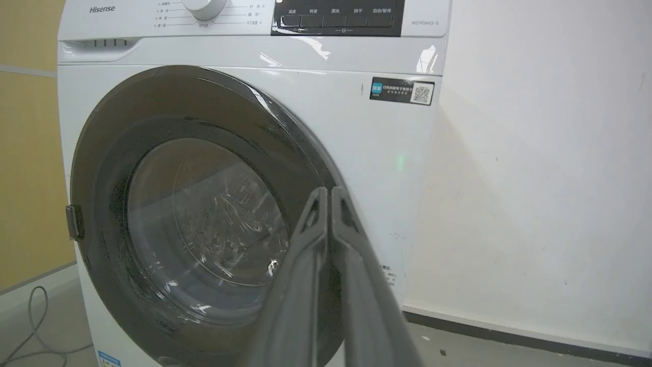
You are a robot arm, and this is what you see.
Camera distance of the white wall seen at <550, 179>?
68.7 cm
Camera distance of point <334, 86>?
29.5 cm
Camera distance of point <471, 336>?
83.3 cm
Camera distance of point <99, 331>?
50.1 cm
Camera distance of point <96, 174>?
38.4 cm
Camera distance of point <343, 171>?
31.1 cm
